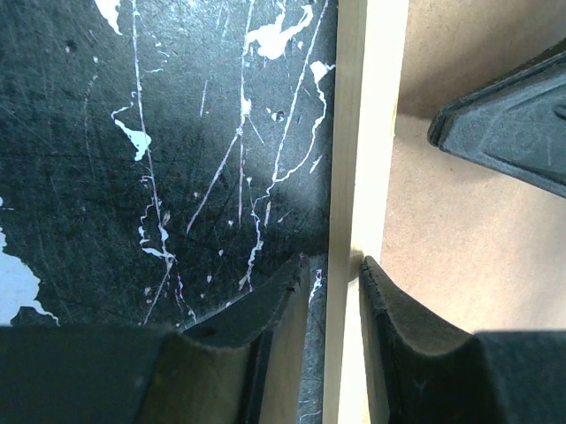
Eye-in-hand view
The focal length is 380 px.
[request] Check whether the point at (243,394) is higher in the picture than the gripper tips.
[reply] No
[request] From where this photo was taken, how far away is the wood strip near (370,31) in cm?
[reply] 11.0 cm
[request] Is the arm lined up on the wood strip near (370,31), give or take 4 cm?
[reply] No
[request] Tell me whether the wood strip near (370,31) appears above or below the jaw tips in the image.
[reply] Above
